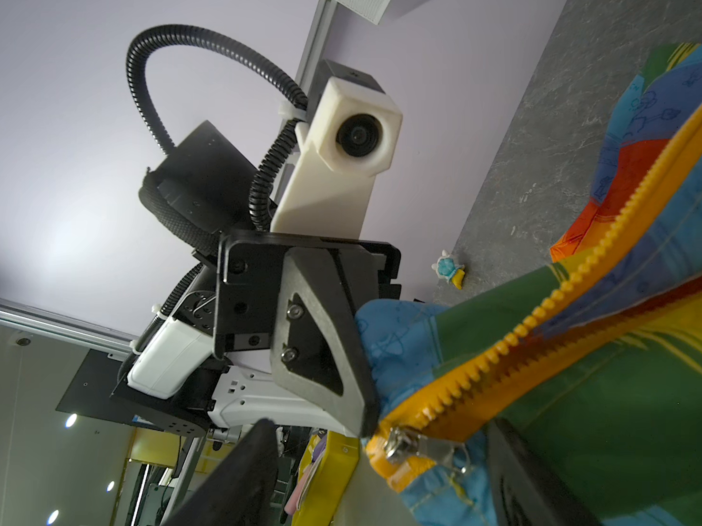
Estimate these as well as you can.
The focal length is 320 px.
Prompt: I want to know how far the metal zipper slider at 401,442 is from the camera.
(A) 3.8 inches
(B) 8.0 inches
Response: (A) 3.8 inches

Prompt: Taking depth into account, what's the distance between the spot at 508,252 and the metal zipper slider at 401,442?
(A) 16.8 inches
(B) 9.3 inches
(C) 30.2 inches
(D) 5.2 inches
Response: (A) 16.8 inches

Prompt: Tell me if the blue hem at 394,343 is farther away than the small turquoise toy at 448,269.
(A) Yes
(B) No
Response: (B) No

